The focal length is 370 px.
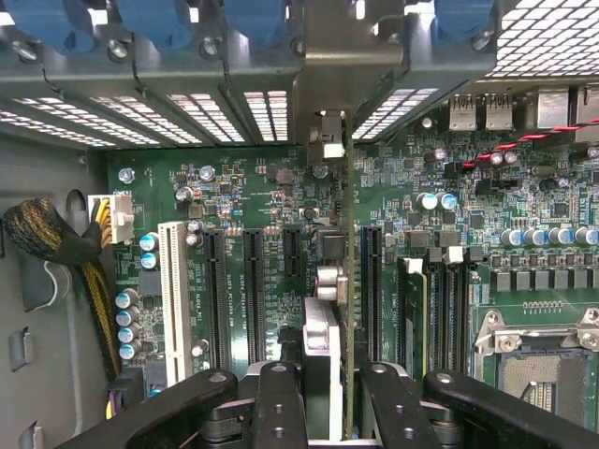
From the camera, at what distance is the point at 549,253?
0.648 feet

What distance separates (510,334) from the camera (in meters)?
0.20

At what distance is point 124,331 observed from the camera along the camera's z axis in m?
0.19

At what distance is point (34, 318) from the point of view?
0.14 m

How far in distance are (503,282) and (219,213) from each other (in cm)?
15.4

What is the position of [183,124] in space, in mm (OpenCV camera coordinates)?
(-42, -38, 135)

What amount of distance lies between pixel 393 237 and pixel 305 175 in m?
0.06

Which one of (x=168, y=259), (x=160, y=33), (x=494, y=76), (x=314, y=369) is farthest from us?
(x=168, y=259)

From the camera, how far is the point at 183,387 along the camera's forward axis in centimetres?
9.7

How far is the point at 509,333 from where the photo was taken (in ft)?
0.65

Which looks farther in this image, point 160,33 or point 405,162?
point 405,162

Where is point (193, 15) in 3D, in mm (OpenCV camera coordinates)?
(-22, -45, 78)

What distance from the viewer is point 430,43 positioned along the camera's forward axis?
8.2 centimetres

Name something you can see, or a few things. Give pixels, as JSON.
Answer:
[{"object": "gpu", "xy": [347, 281]}]

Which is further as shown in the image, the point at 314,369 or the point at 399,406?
the point at 314,369

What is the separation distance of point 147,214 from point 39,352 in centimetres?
7.7

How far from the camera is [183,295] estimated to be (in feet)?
0.62
